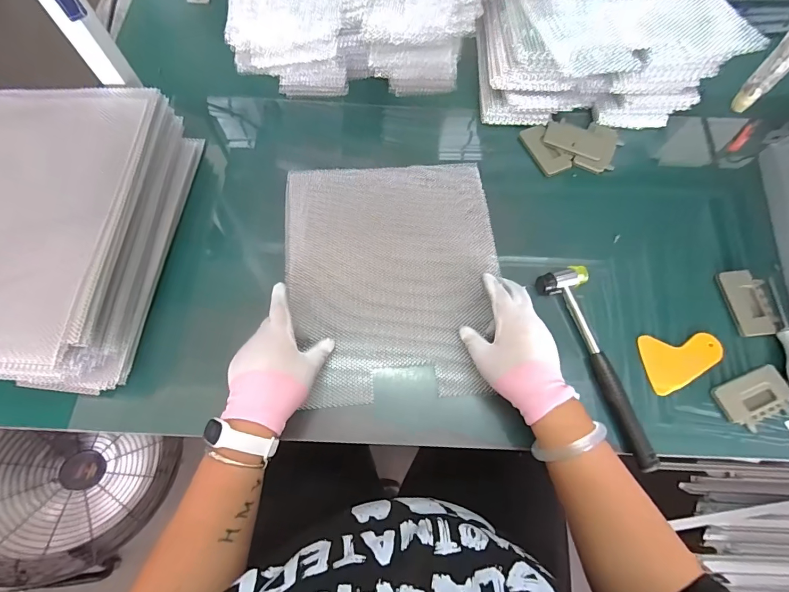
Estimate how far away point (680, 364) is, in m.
0.485
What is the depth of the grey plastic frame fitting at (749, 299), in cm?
51.1
